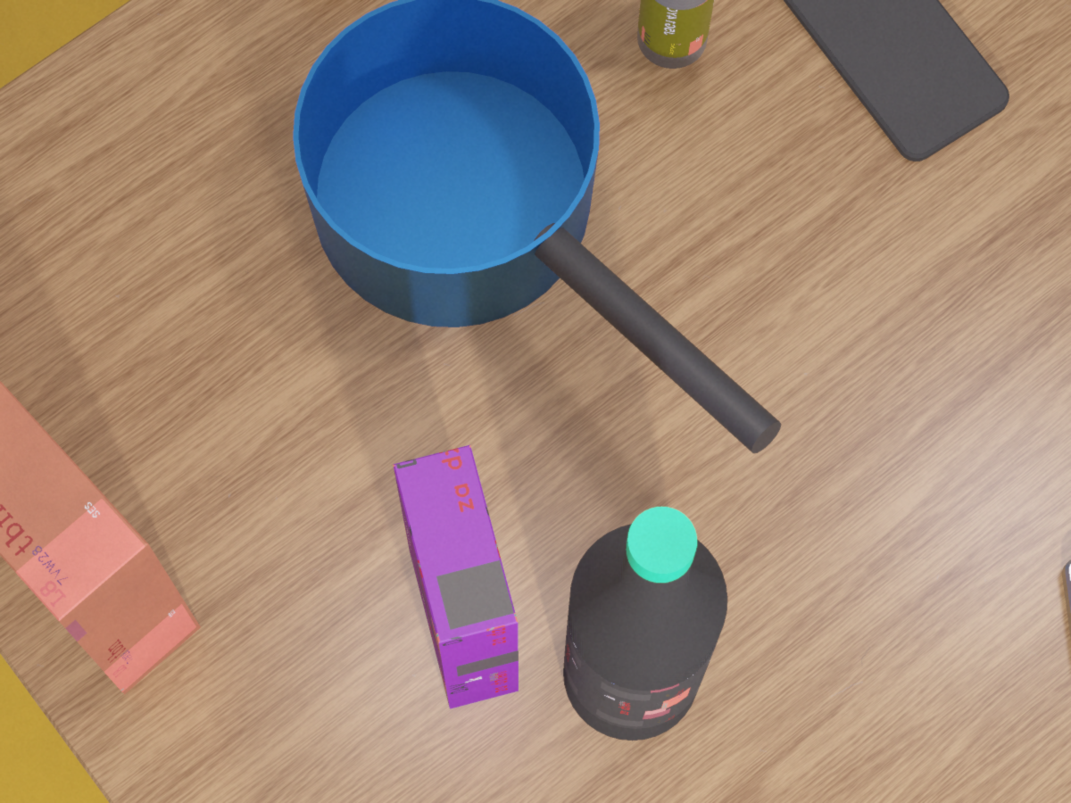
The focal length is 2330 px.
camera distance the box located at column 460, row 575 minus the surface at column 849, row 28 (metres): -0.28
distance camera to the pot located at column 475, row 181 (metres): 1.38
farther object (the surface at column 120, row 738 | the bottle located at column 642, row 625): surface at column 120, row 738
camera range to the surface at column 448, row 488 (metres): 1.14
